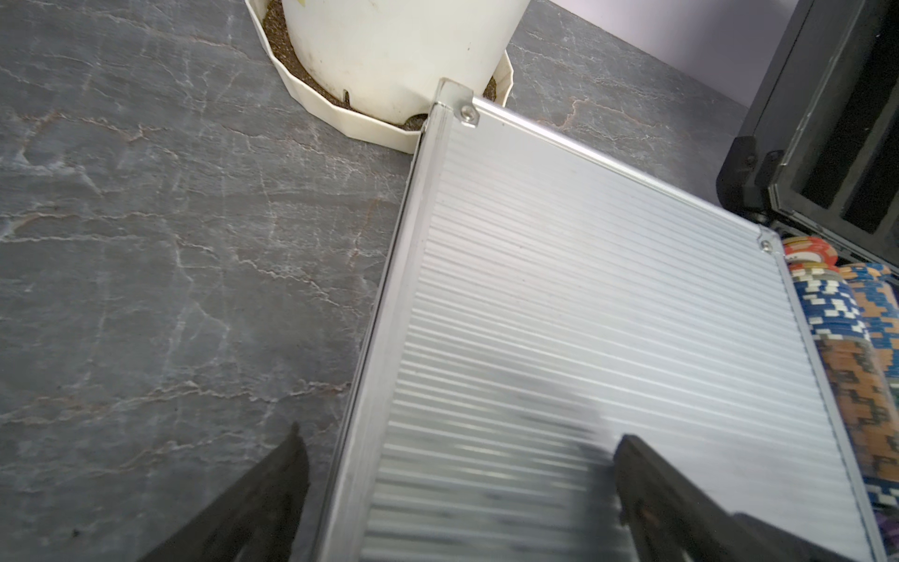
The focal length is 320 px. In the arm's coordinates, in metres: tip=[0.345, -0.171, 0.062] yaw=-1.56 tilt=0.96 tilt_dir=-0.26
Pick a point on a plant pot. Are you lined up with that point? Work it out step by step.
Plant pot: at (354, 123)
Spot straight below the gripper: (452, 455)
Gap right in the image ~ -0.044 m
Gap up in the image ~ 0.150 m
Image right, in the arm's axes = (cos(yaw), sin(yaw)) = (cos(-1.56), sin(-1.56)) = (0.011, -1.000)
Image up, in the arm's axes = (-sin(yaw), cos(yaw)) = (1.000, 0.011)
Move = gap right * image right + gap up * image up = -0.044 * (0.011, -1.000) + 0.150 * (1.000, 0.011) = (0.150, 0.046) m
New position = tip + move = (0.345, -0.171) + (0.150, 0.046) = (0.495, -0.125) m
Length of the move = sqrt(0.150**2 + 0.046**2) = 0.157 m
Lined up (within 0.02 m)? 0.157 >= 0.02, so no
